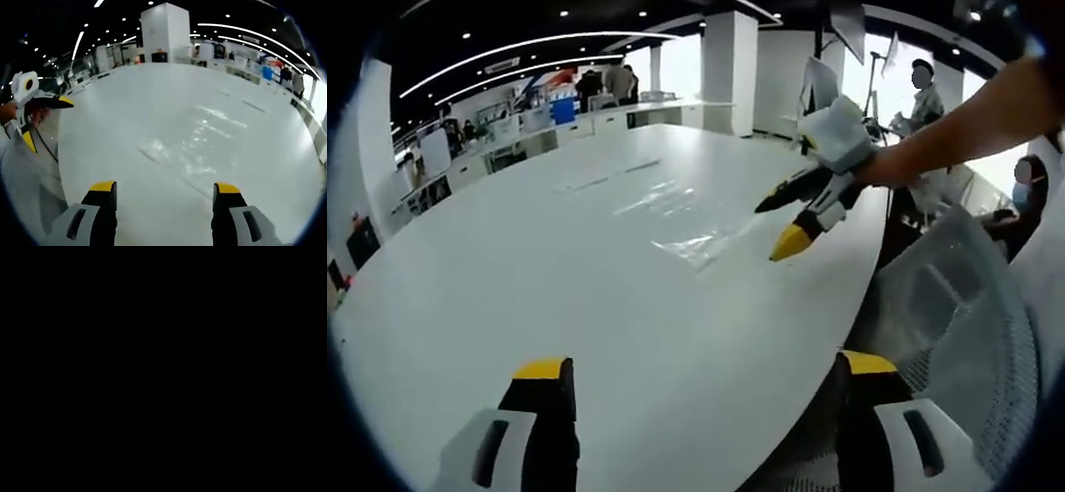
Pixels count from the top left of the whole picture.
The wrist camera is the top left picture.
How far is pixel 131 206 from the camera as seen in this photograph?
0.122m

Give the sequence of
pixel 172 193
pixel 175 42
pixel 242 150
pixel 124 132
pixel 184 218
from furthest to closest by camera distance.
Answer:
pixel 175 42
pixel 124 132
pixel 242 150
pixel 172 193
pixel 184 218

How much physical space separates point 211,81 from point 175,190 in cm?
62.3

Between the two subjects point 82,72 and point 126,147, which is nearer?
point 126,147

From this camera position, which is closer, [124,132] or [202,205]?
[202,205]

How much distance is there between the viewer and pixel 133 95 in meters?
0.408

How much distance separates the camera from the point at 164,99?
14.18 inches

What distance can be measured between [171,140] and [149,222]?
0.516 ft

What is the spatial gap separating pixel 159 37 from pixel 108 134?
303.4 cm

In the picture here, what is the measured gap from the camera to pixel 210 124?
0.821 ft

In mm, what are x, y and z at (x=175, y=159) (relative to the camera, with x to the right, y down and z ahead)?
(20, 51, 183)

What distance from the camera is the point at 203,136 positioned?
22.1cm

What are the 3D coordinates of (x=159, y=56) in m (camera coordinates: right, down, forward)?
(-0.104, -1.813, 2.221)

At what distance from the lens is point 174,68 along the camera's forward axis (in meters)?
0.844

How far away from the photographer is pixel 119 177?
158mm

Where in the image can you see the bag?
(176,153)

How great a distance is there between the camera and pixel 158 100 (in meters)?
0.360

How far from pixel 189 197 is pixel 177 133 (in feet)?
0.442
